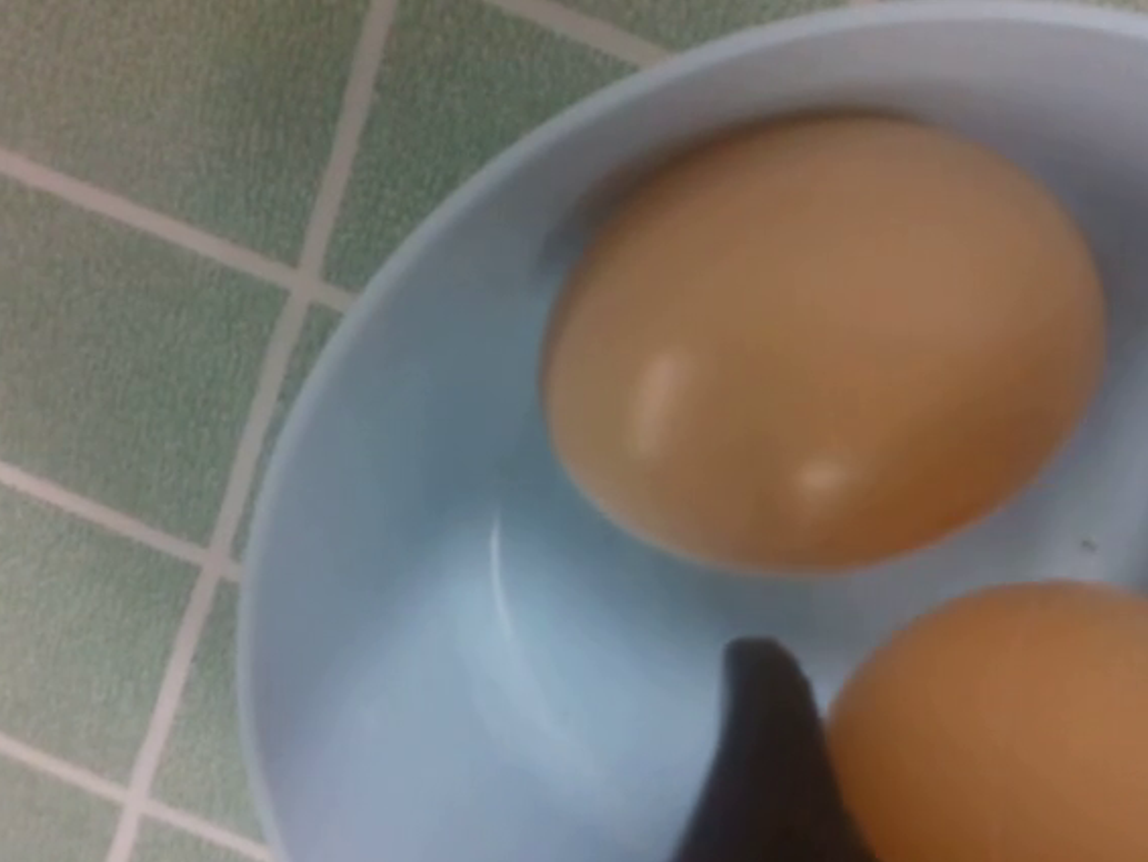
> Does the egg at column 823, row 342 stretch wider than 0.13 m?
No.
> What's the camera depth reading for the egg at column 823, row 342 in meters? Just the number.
0.107
